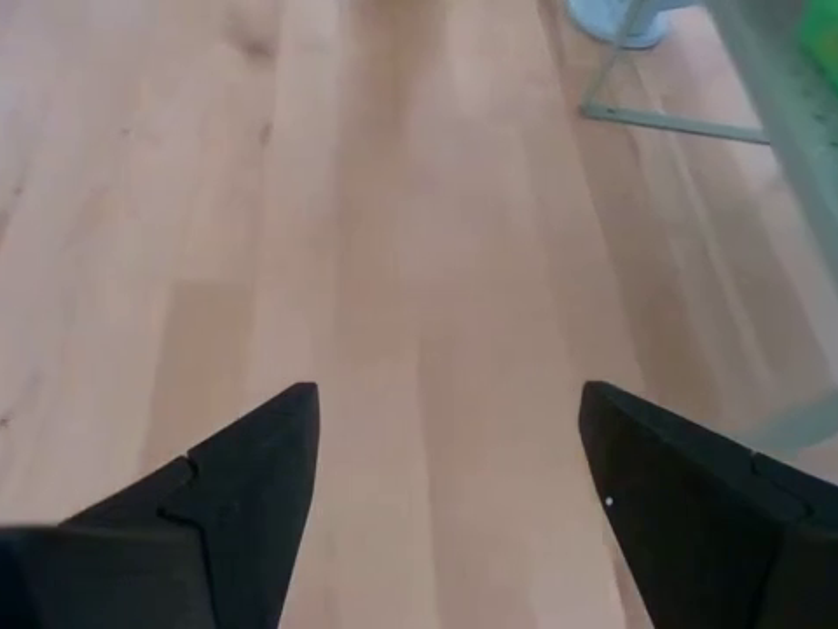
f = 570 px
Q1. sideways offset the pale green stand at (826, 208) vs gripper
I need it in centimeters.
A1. Around 15.6 centimeters to the right.

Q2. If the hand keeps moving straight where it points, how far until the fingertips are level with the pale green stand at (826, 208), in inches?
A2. About 5.0 inches, forward only.

